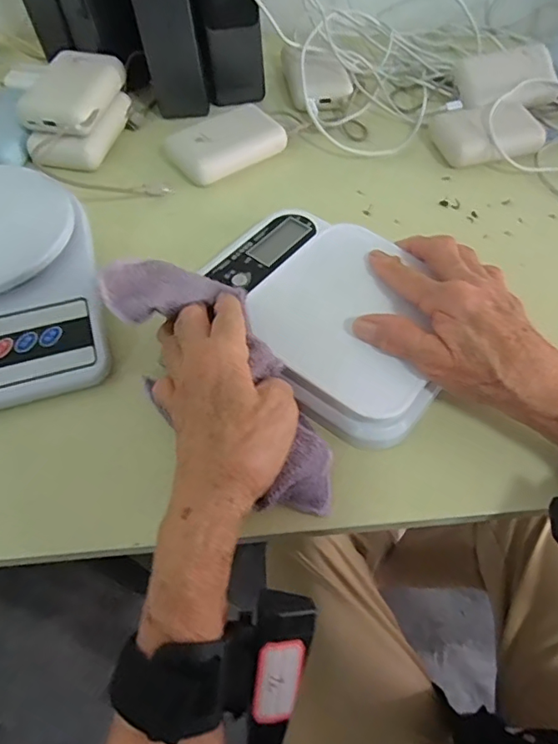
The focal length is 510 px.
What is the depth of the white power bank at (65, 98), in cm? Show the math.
Edge pixels: (102, 54), (42, 132)
Actual span ~ 9.0 cm
Apparent span = sqrt((102 - 42)**2 + (132 - 54)**2) = 98 px
Depth = focal length * actual span / apparent span = 510 * 9.0 / 98 = 46.8 cm
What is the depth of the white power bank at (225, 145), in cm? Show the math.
Edge pixels: (175, 166), (275, 120)
Actual span ~ 10.0 cm
Apparent span = sqrt((275 - 175)**2 + (166 - 120)**2) = 110 px
Depth = focal length * actual span / apparent span = 510 * 10.0 / 110 = 46.4 cm
